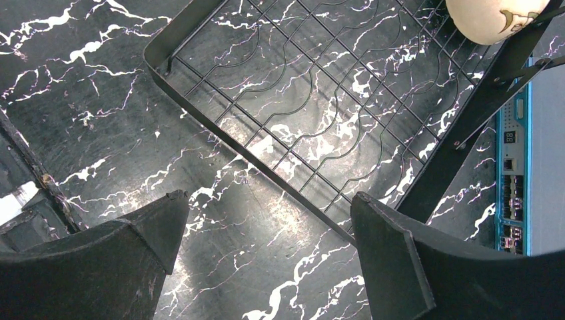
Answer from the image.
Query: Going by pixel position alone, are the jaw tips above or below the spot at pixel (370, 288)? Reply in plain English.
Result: In the image, the jaw tips are above the spot at pixel (370, 288).
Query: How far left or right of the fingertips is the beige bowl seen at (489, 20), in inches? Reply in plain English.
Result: Seen from the wrist camera, the beige bowl is offset from the fingertips by 9.6 inches right.
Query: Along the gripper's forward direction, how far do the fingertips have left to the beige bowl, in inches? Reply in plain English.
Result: Measured along the approach axis, the fingertips are short of the beige bowl by 9.6 inches.
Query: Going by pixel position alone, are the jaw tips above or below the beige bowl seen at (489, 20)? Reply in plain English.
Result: The jaw tips appear below the beige bowl seen at (489, 20) in the frame.
